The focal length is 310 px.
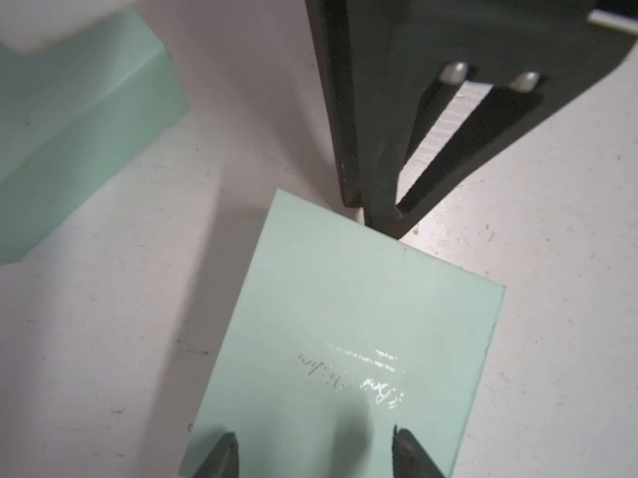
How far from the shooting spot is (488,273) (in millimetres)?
159

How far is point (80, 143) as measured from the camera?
0.090 metres

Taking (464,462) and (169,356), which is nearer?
(169,356)

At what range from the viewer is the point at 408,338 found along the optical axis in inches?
4.36

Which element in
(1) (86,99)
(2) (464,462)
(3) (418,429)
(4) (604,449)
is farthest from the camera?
(4) (604,449)

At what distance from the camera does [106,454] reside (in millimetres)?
108

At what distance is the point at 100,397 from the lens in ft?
0.356

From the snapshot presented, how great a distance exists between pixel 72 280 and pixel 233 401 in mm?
77

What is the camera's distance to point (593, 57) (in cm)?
7.2

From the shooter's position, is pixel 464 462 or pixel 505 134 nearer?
pixel 505 134

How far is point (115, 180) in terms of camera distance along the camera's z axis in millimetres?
114

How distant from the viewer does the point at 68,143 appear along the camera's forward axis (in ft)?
0.284

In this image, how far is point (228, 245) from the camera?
12.5 centimetres

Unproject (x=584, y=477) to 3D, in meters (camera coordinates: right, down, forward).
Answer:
(0.138, 0.118, 0.169)

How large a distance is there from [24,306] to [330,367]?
4.56 inches

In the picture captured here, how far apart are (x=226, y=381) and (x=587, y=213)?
19.6 cm

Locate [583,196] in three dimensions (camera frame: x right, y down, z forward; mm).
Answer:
(137, -21, 177)

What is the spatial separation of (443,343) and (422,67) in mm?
86

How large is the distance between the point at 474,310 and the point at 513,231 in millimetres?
67

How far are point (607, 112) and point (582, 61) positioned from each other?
0.150m

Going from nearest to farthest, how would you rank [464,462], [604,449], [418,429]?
[418,429] → [464,462] → [604,449]

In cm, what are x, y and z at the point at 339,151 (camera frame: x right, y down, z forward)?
(0.6, -2.8, 10.9)

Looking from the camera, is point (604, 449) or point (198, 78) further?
point (604, 449)
